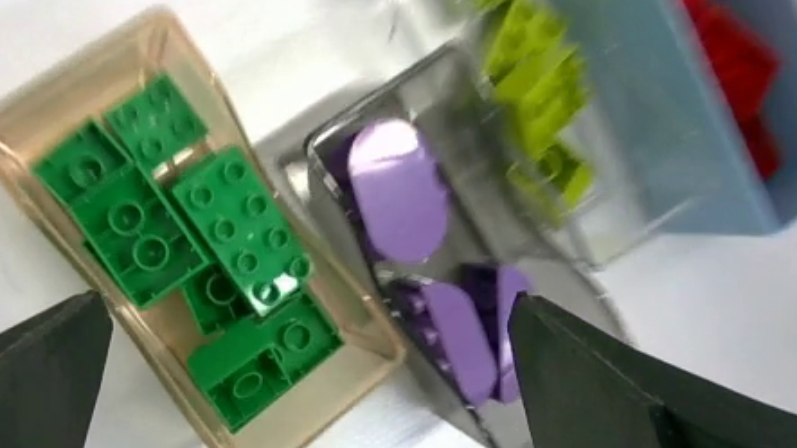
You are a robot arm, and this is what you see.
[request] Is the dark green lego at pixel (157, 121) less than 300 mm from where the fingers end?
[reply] Yes.
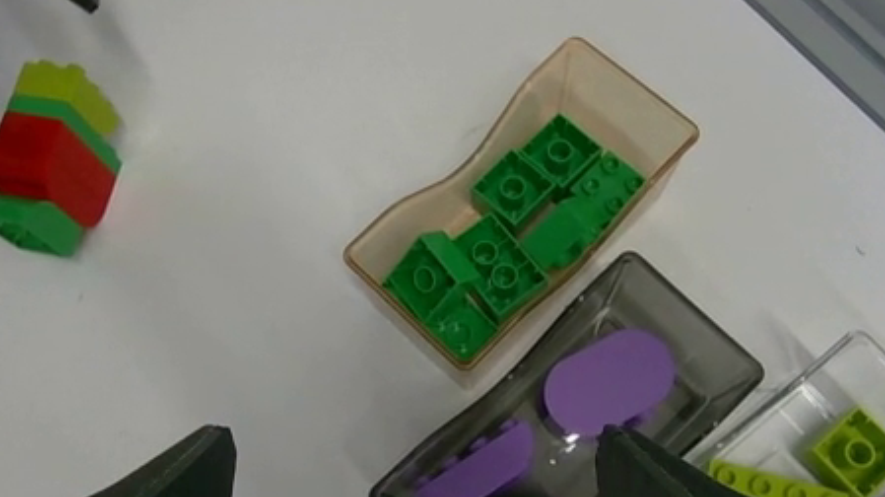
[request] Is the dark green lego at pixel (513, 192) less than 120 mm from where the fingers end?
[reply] No.
